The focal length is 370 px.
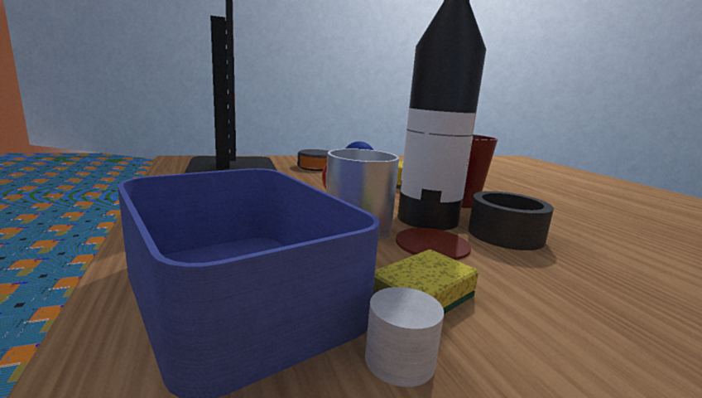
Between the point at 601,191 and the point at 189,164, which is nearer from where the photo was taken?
the point at 189,164

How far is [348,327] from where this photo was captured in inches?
10.24

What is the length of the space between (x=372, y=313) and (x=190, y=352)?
0.106 m

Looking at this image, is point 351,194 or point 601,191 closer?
point 351,194

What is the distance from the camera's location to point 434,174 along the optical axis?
0.473 m

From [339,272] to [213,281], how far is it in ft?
0.269

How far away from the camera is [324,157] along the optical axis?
789 millimetres

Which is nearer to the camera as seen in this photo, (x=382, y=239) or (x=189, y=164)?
(x=382, y=239)

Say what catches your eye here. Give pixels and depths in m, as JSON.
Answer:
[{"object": "bin", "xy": [250, 295], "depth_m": 0.204}, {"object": "cylinder", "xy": [403, 336], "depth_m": 0.217}, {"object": "monitor", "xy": [223, 104], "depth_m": 0.681}]

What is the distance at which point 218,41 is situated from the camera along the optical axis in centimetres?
64.9

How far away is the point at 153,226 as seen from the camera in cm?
35.4

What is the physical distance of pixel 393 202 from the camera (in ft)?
1.489

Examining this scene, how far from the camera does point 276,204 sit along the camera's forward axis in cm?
40.6

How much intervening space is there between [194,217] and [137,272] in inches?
4.63

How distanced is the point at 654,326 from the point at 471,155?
0.320m

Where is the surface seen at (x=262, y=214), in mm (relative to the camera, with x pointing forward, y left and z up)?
(417, 100, -17)

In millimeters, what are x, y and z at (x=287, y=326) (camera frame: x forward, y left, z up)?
(226, 39, -78)

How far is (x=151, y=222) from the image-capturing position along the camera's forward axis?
352 millimetres
